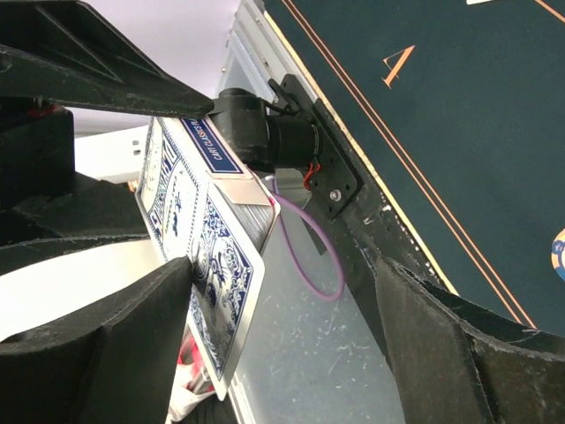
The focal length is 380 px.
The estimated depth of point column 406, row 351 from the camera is 11 cm.
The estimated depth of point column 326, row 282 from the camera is 48 cm.
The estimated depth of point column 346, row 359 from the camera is 46 cm.
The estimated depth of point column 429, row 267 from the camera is 35 cm.
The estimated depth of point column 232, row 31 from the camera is 64 cm.
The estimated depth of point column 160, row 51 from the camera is 63 cm.
